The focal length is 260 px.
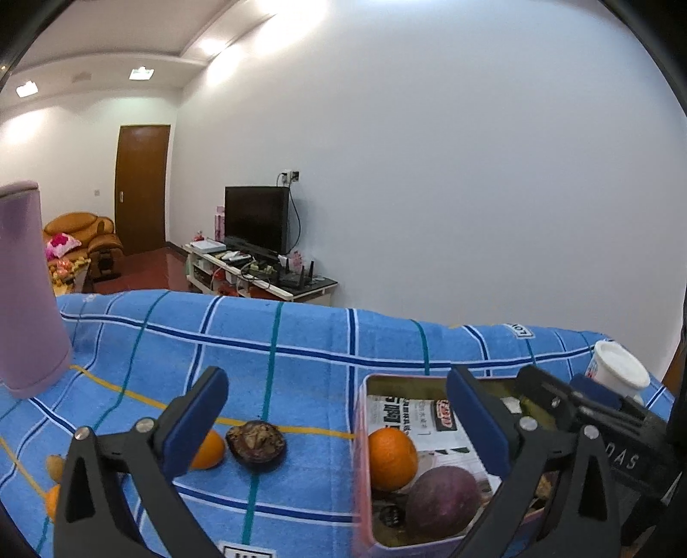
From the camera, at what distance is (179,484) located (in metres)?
0.128

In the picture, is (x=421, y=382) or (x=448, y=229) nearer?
(x=421, y=382)

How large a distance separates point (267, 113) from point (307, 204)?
0.939m

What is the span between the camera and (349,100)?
1.251 metres

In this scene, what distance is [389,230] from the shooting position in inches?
51.89

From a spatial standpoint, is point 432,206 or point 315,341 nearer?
point 315,341

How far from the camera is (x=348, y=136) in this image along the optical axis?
4.341ft

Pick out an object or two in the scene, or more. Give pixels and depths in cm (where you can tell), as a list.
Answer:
- dark brown fruit (256, 444): 16.0 cm
- tin (360, 429): 16.8 cm
- tall lilac tumbler (26, 292)

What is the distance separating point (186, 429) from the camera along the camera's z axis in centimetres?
6.9

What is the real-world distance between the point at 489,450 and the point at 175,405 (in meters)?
0.109

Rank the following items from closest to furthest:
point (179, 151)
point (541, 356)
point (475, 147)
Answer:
point (541, 356), point (475, 147), point (179, 151)

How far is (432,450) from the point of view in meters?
0.188

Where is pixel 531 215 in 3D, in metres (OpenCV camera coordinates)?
(0.837, -0.337, 0.864)

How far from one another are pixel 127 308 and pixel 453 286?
1237 millimetres

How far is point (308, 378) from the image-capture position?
0.793 feet

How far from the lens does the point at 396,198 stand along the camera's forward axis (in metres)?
1.251

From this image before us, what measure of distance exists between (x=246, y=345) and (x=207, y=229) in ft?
9.145

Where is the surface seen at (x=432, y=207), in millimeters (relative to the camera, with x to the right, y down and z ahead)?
(459, -411, 1150)
